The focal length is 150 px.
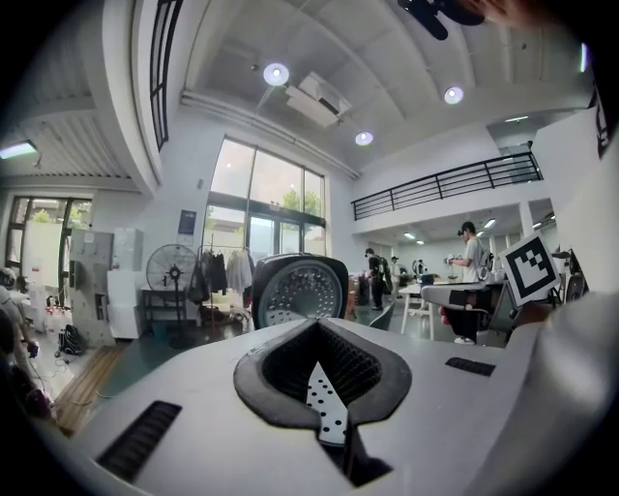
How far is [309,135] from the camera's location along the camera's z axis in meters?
4.228

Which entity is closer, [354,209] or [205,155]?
[205,155]

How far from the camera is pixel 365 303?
13.377 feet

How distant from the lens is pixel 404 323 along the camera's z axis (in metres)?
1.971

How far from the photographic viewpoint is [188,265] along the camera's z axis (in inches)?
83.69

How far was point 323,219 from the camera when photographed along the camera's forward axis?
4.896 m

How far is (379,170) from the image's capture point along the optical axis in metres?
4.786

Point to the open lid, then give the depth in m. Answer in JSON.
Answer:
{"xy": [300, 290], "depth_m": 0.334}

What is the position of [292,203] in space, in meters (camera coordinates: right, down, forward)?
(-0.659, -1.270, 4.189)

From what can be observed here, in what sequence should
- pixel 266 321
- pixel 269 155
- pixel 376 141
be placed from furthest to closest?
pixel 376 141 > pixel 269 155 > pixel 266 321

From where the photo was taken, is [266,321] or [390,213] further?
[390,213]

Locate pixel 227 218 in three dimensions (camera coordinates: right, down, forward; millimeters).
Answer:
(-1953, -641, 2974)

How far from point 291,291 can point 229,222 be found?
3331 millimetres

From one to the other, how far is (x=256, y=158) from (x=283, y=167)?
0.871m

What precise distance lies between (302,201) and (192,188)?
116.11 inches

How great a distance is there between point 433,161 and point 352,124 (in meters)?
2.861

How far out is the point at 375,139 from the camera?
452.2cm

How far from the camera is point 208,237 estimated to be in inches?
104.10
